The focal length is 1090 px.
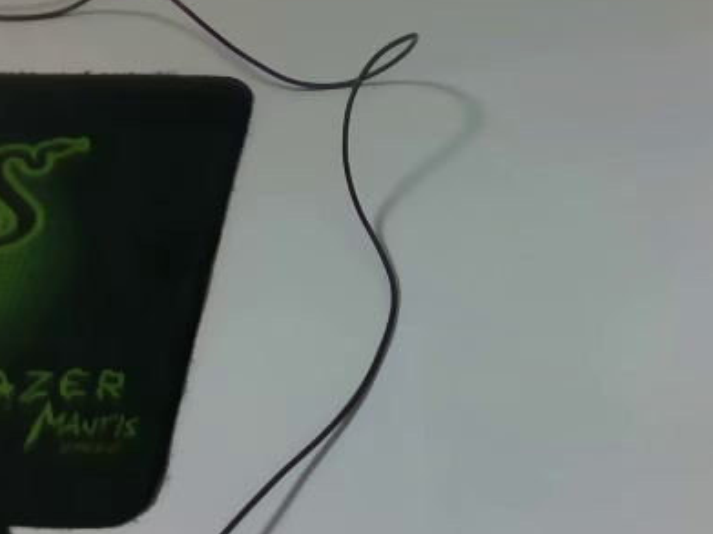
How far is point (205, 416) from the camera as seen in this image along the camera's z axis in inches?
17.05

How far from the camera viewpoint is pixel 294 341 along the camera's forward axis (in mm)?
453

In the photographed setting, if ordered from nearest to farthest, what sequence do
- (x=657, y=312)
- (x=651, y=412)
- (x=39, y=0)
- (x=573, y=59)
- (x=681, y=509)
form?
(x=681, y=509) → (x=651, y=412) → (x=657, y=312) → (x=573, y=59) → (x=39, y=0)

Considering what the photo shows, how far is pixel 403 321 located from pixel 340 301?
3.0 cm

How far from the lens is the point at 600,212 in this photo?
1.586 ft

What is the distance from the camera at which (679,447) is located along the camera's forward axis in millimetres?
402

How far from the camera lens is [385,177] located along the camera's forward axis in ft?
1.674

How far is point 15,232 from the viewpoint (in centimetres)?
50.4

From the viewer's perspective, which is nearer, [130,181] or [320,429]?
[320,429]

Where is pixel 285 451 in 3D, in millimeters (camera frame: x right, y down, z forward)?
(-27, 70, 419)

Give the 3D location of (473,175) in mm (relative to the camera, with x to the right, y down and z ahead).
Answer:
(54, -42, 506)

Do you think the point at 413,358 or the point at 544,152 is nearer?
the point at 413,358

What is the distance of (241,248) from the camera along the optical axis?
1.603 feet

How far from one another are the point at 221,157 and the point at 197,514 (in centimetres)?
18.8

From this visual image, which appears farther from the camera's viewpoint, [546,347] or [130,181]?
[130,181]

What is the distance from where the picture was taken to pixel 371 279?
0.471 m

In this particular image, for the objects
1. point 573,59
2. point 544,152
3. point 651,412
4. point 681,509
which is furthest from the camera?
point 573,59

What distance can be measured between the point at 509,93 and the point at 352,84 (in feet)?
0.258

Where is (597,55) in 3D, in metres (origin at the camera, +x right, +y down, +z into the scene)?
(0.120, -0.105, 0.552)

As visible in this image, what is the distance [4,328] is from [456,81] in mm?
244

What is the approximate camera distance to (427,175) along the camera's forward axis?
0.509m

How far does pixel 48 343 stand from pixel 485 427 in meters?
0.185
